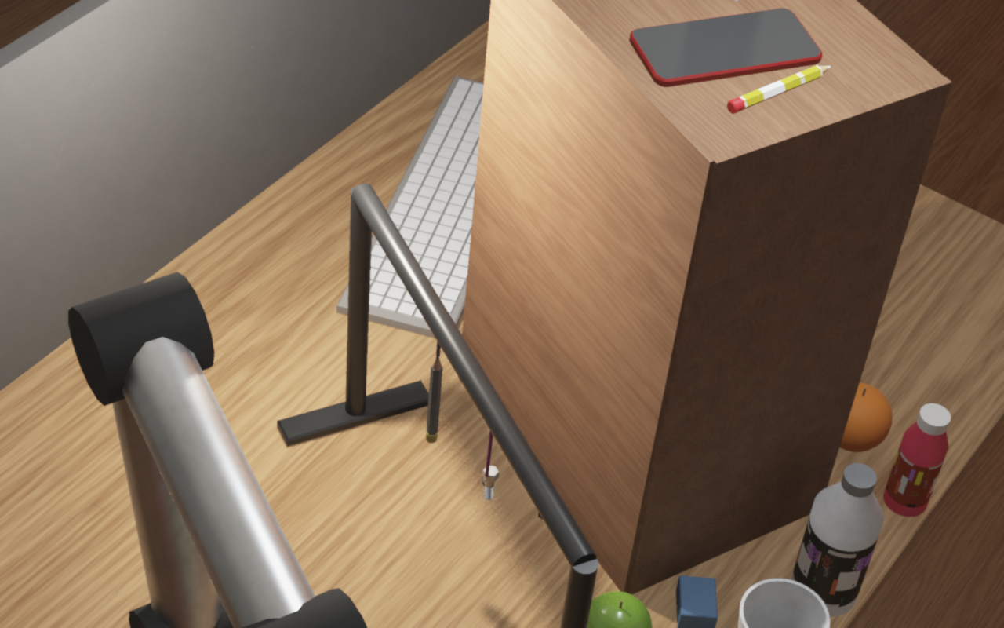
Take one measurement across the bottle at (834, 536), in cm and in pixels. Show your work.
Real size ~ 6.4 cm
Edge pixels: (806, 527), (873, 549)
Apparent size = sqrt((873 - 806)**2 + (549 - 527)**2) = 71 px
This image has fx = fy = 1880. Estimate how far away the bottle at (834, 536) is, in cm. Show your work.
Depth = focal length * real size / apparent size = 1880 * 6.4 / 71 = 169.5 cm
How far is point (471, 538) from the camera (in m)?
1.841
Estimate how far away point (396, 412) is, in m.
1.942
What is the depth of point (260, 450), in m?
1.899
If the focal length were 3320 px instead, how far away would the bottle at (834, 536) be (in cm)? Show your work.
Depth = focal length * real size / apparent size = 3320 * 6.4 / 71 = 299.3 cm
